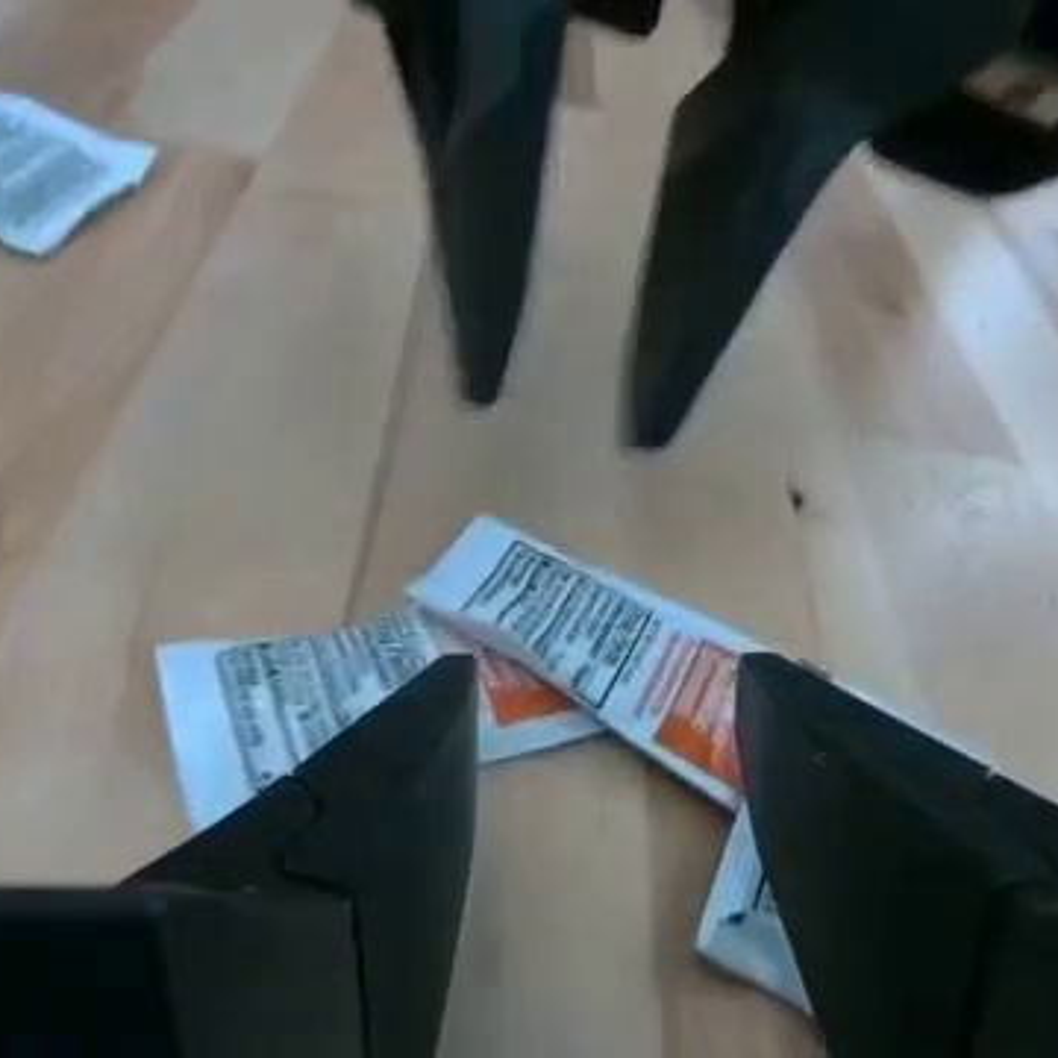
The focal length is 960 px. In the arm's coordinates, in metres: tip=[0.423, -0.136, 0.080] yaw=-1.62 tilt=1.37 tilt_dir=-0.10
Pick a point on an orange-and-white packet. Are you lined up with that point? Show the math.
Orange-and-white packet: pixel (601, 636)
Spot straight below the gripper: (570, 827)
Gap right in the image ≈ 0.004 m
Gap up in the image ≈ 0.029 m
Image right, in the arm's axes = (cos(yaw), sin(yaw)) = (cos(-1.62), sin(-1.62)) = (-0.049, -0.999)
Image up, in the arm's axes = (-sin(yaw), cos(yaw)) = (0.999, -0.049)
Move = gap right * image right + gap up * image up = 0.004 * (-0.049, -0.999) + 0.029 * (0.999, -0.049) = (0.029, -0.005) m
Goal = tip + move = (0.423, -0.136) + (0.029, -0.005) = (0.452, -0.141) m
Distance to move = sqrt(0.029^2 + (-0.005)^2) = 0.029 m
Lined up (within 0.02 m)? 0.029 >= 0.02, so no
